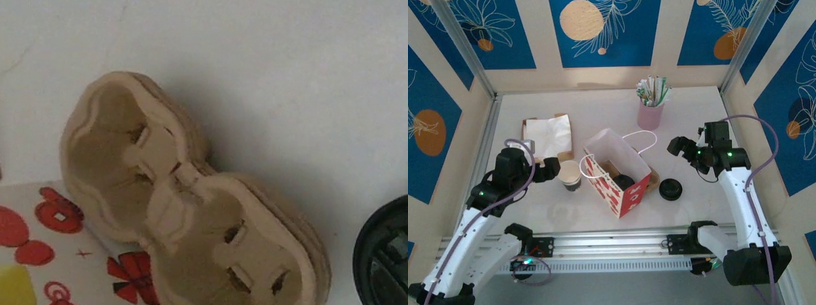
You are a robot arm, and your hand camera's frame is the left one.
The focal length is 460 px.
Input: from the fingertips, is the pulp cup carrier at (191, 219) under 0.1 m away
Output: nope
